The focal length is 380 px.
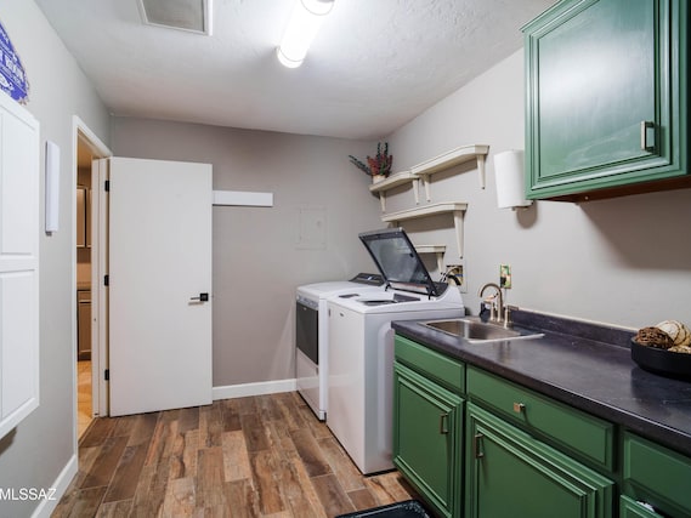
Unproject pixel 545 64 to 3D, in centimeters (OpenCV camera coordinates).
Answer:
(81, -79, 157)

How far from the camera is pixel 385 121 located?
334cm

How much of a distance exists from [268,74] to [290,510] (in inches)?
98.9

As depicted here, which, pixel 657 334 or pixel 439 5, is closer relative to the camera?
pixel 657 334

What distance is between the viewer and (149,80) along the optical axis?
250 cm

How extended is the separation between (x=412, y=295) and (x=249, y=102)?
188 centimetres

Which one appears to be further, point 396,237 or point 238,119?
point 238,119

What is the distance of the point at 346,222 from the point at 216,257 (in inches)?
50.8

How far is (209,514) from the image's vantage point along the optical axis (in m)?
1.87

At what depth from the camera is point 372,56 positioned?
220 centimetres

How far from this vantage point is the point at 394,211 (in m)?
3.68

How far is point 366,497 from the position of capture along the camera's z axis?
202cm

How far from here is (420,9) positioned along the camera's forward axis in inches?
70.1

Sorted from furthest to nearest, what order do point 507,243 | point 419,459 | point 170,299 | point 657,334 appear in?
point 170,299 → point 507,243 → point 419,459 → point 657,334

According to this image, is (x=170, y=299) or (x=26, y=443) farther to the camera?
(x=170, y=299)

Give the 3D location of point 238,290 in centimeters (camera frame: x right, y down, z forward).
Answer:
(-98, 29, 348)

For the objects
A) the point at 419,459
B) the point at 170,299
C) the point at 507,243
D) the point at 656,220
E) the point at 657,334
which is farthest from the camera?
the point at 170,299

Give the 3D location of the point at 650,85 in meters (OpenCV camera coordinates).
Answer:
(0.94, -0.53, 1.19)

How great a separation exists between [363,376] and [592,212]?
143cm

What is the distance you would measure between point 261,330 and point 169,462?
4.50ft

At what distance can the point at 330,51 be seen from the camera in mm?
2139

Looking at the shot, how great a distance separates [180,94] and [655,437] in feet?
10.1

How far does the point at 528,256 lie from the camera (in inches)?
82.9
